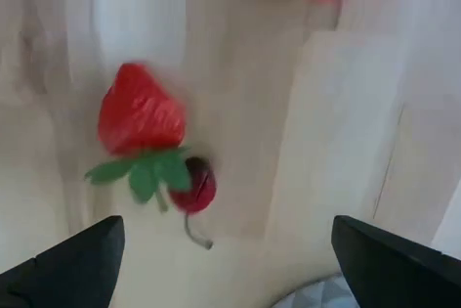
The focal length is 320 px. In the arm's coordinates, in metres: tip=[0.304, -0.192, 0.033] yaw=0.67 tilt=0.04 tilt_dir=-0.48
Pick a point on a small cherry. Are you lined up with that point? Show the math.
Small cherry: pixel (192, 189)
Where the gripper would land: (229, 181)
Offset right in the image ≈ -0.017 m
Offset up in the image ≈ 0.002 m
Image right, in the arm's axes = (cos(yaw), sin(yaw)) = (cos(0.67), sin(0.67)) = (0.784, 0.621)
Image up, in the arm's axes = (-sin(yaw), cos(yaw)) = (-0.621, 0.784)
Move = offset right * image right + offset up * image up = -0.017 * (0.784, 0.621) + 0.002 * (-0.621, 0.784) = (-0.015, -0.009) m
Target = tip + move = (0.304, -0.192) + (-0.015, -0.009) = (0.289, -0.201) m
Length of the move = sqrt((-0.015)^2 + (-0.009)^2) = 0.017 m
Lined up (within 0.02 m)? 0.017 < 0.02, so yes
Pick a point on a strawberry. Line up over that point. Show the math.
Strawberry: pixel (142, 116)
Where the gripper would land: (229, 181)
Offset right in the image ≈ -0.033 m
Offset up in the image ≈ 0.035 m
Image right, in the arm's axes = (cos(yaw), sin(yaw)) = (cos(0.67), sin(0.67)) = (0.784, 0.621)
Image up, in the arm's axes = (-sin(yaw), cos(yaw)) = (-0.621, 0.784)
Move = offset right * image right + offset up * image up = -0.033 * (0.784, 0.621) + 0.035 * (-0.621, 0.784) = (-0.048, 0.007) m
Target = tip + move = (0.304, -0.192) + (-0.048, 0.007) = (0.256, -0.185) m
Length of the move = sqrt((-0.048)^2 + 0.007^2) = 0.049 m
Lined up already (within 0.02 m)? 0.049 >= 0.02, so no
